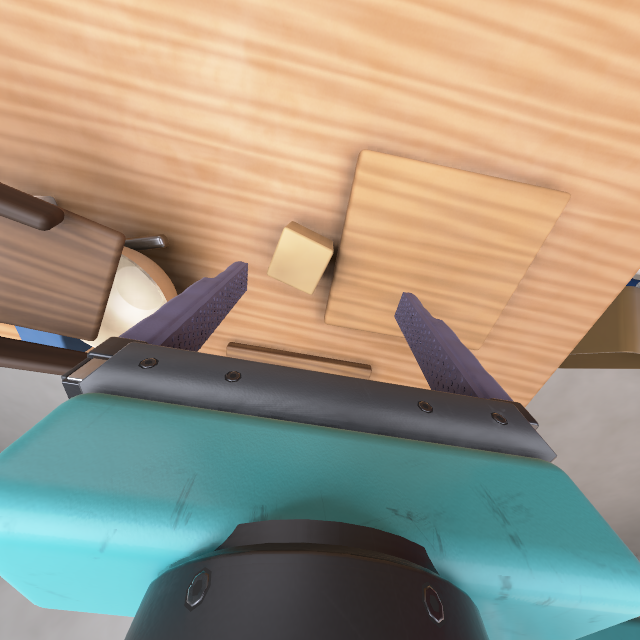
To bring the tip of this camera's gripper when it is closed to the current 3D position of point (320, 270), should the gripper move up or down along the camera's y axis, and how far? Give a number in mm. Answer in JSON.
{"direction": "up", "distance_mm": 22}

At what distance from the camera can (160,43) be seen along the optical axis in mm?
199

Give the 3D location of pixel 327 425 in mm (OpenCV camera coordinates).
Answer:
(2, 28, 65)

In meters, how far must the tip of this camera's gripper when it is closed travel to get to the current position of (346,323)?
0.095

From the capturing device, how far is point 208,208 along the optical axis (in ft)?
0.842

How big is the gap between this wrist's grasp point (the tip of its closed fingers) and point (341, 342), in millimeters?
138

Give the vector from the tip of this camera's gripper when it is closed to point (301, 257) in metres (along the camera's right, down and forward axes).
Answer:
(-0.021, -0.033, 0.021)

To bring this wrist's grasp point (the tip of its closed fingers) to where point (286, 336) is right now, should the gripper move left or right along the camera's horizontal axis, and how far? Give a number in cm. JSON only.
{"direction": "left", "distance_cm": 4.9}

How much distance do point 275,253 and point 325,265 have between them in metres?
0.048

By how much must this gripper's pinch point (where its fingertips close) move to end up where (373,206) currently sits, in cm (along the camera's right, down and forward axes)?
(4.7, -8.3, 2.5)

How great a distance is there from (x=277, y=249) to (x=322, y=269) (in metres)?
0.045

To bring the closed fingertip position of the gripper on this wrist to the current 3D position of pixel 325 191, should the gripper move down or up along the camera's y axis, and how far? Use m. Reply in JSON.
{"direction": "up", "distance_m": 0.104}

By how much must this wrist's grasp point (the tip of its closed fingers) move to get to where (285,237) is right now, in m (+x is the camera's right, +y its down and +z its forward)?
(-0.035, -0.049, 0.013)

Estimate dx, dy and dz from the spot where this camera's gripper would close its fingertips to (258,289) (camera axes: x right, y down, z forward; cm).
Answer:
(-7.9, -1.2, 9.1)

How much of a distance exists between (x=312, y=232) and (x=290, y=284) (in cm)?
6.0

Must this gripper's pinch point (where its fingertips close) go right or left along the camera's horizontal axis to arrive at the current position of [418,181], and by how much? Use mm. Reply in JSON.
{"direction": "right", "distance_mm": 85}

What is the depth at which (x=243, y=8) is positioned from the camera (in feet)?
0.617

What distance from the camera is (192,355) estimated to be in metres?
0.076

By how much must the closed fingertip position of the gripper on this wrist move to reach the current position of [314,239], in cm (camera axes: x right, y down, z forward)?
(-0.9, -5.0, 2.0)

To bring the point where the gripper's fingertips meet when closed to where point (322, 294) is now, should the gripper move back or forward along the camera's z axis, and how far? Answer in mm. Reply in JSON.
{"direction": "forward", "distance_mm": 91}
